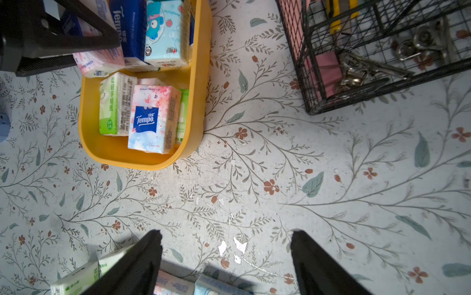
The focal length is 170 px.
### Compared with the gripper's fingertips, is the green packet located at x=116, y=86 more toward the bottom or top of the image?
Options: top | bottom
top

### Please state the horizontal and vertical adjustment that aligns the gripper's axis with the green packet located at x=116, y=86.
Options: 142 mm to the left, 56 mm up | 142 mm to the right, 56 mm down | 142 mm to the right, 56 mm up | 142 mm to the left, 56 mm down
142 mm to the left, 56 mm up

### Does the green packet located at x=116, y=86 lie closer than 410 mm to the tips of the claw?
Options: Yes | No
Yes

